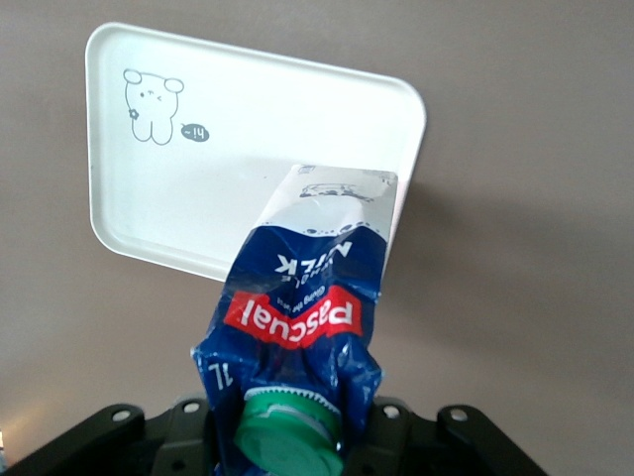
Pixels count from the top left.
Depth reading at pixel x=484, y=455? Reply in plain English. The camera sees pixel x=484, y=455 at a depth of 0.092 metres.
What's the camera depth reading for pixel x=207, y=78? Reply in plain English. From the viewpoint of this photo, pixel x=207, y=78 is 0.345 metres away.
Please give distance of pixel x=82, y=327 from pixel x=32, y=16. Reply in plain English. Pixel x=32, y=16 lies at a distance from pixel x=82, y=327 of about 0.339 metres.
